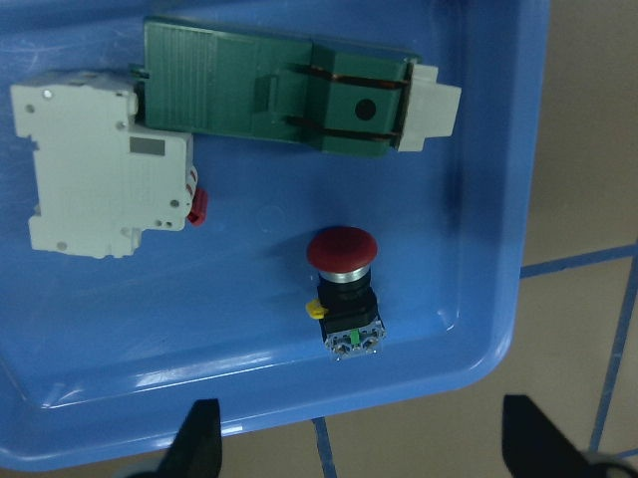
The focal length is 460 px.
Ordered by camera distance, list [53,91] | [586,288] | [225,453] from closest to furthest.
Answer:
[53,91]
[586,288]
[225,453]

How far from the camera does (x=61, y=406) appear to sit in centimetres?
29.6

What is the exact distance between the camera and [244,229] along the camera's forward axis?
0.848 feet

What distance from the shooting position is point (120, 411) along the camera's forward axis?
295mm

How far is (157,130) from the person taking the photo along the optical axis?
0.195 metres

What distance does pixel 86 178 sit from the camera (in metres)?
0.196

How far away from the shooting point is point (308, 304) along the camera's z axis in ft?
0.872

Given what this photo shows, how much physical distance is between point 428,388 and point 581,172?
0.545 ft

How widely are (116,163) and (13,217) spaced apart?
0.084 meters

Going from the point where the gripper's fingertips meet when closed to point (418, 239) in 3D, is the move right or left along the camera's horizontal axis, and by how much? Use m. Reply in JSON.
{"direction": "right", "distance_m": 0.046}

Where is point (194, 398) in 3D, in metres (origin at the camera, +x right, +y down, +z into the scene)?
(-0.083, 0.104, 0.299)

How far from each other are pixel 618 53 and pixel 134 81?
0.803ft

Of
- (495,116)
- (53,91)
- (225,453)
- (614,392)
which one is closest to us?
(53,91)

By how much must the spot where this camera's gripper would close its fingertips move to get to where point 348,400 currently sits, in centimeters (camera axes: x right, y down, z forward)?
(0.4, 4.8, 14.0)

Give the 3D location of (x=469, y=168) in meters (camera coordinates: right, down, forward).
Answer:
(0.081, -0.039, 0.256)

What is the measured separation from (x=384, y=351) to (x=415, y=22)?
204 mm

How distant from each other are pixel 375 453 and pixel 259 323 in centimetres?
17.0

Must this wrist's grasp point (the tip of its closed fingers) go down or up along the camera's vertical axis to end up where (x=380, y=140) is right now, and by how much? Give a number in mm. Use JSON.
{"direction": "up", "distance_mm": 100}

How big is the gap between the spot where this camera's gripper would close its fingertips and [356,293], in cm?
9.7

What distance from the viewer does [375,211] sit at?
26.6 centimetres

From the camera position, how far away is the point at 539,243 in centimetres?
29.7

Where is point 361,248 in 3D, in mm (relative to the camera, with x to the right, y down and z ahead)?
(20, 5, 243)

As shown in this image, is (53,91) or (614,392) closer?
(53,91)

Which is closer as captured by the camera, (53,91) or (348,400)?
(53,91)

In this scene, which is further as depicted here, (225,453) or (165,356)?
(225,453)

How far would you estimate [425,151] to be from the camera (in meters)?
0.253

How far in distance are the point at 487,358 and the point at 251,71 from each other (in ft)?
0.743
